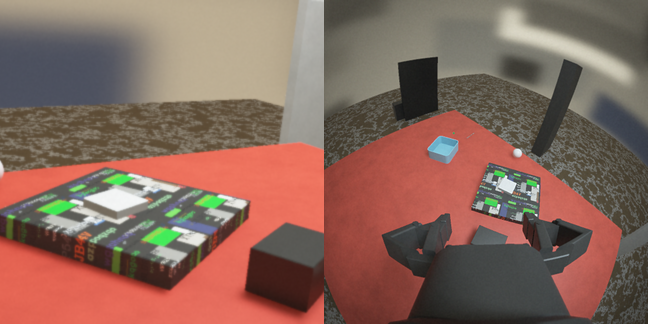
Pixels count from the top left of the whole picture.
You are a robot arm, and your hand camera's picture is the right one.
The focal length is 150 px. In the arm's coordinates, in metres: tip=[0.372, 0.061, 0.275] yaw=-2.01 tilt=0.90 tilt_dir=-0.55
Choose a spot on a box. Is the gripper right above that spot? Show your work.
Box: at (487, 237)
Where the gripper would land if it went straight down: (471, 261)
Error right in the picture ≈ 0.037 m
Error up in the picture ≈ 0.057 m
Picture right, in the arm's axes = (cos(yaw), sin(yaw)) = (cos(-2.01), sin(-2.01)) = (-0.425, -0.905)
Picture up, in the arm's axes = (-sin(yaw), cos(yaw)) = (0.905, -0.425)
Move = error right × picture right + error up × picture up = 0.037 × (-0.425, -0.905) + 0.057 × (0.905, -0.425) = (0.036, -0.058) m
Target = tip + move = (0.372, 0.061) + (0.036, -0.058) = (0.408, 0.003) m
Distance to move = √(0.036² + (-0.058)²) = 0.068 m
Lined up (within 0.02 m)? 0.068 ≥ 0.02, so no
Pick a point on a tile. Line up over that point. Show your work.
Tile: at (507, 186)
Where the gripper would land if it went straight down: (471, 261)
Error right in the picture ≈ 0.103 m
Error up in the picture ≈ 0.227 m
Picture right, in the arm's axes = (cos(yaw), sin(yaw)) = (cos(-2.01), sin(-2.01)) = (-0.425, -0.905)
Picture up, in the arm's axes = (-sin(yaw), cos(yaw)) = (0.905, -0.425)
Move = error right × picture right + error up × picture up = 0.103 × (-0.425, -0.905) + 0.227 × (0.905, -0.425) = (0.162, -0.190) m
Target = tip + move = (0.372, 0.061) + (0.162, -0.190) = (0.534, -0.129) m
Distance to move = √(0.162² + (-0.190)²) = 0.250 m
Lined up to begin with (within 0.02 m)? 0.250 ≥ 0.02, so no
